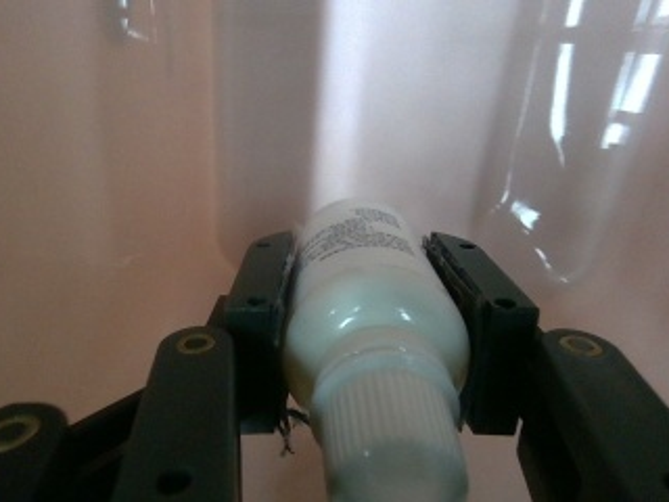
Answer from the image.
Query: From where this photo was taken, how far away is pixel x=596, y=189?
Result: about 16.2 centimetres
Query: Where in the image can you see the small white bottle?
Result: x=371, y=314
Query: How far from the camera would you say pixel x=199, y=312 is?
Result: about 18.3 centimetres
